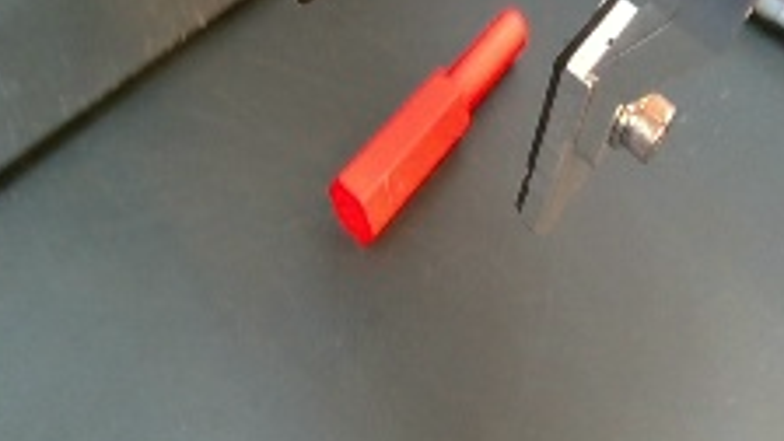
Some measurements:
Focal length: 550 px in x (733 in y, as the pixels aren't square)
At its longest, the slim bright-red plastic peg at (421, 134) measures roughly 10cm.
The slim bright-red plastic peg at (421, 134) has a depth from the camera of 19cm.
